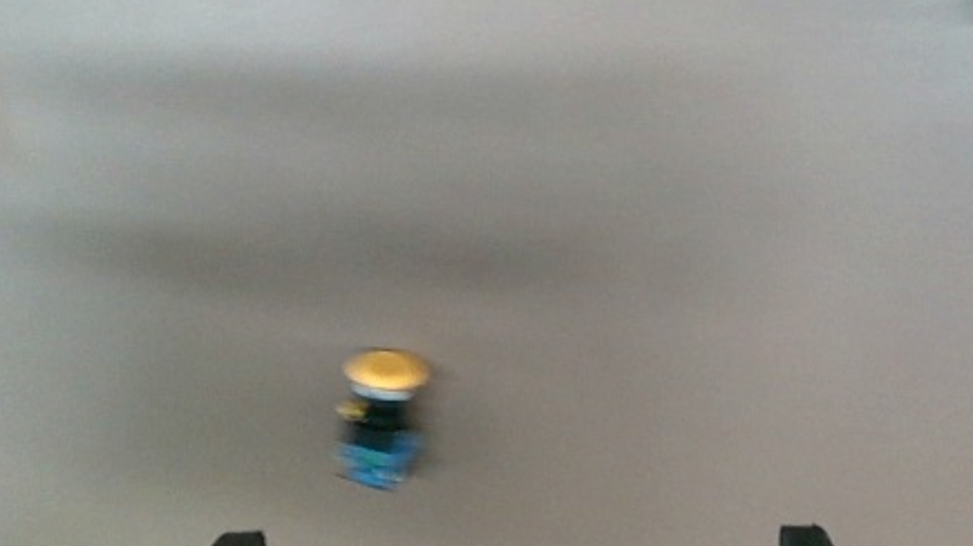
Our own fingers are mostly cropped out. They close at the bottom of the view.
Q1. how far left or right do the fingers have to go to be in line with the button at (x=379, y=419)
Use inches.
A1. 4.2 in left

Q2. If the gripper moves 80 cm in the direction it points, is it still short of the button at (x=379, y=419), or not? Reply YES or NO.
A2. NO

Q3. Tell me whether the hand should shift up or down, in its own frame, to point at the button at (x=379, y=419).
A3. down

